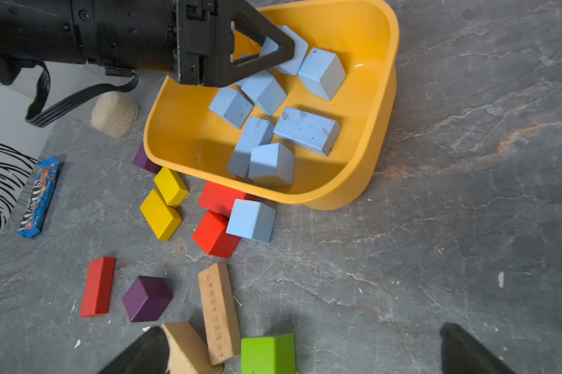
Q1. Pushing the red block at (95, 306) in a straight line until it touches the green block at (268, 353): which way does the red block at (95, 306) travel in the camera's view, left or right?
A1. right

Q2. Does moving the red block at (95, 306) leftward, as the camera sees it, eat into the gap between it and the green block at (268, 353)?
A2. no

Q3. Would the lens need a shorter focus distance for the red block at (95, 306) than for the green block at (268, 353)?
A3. no

